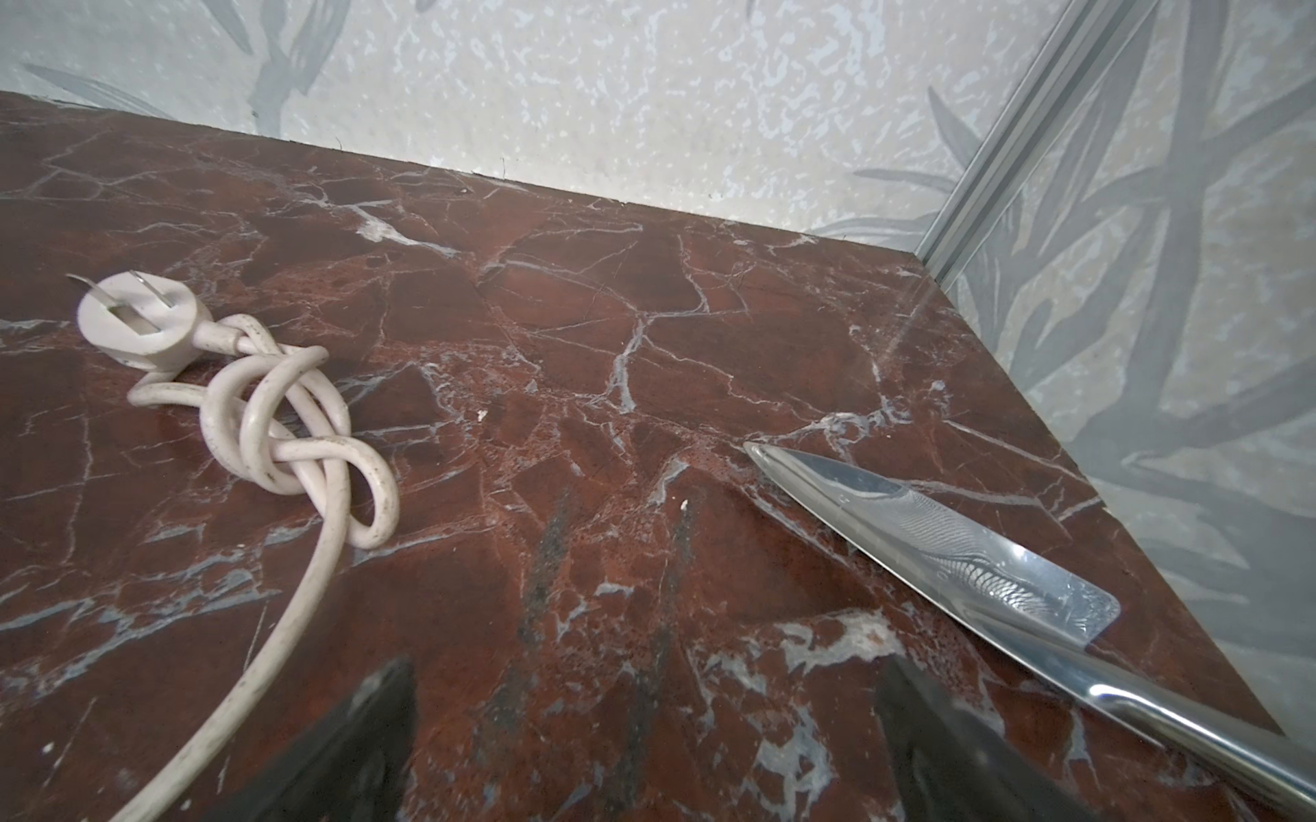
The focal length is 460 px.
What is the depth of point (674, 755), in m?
0.146
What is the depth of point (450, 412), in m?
0.216
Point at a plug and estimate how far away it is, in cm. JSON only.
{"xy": [144, 315], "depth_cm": 18.7}
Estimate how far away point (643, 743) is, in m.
0.147
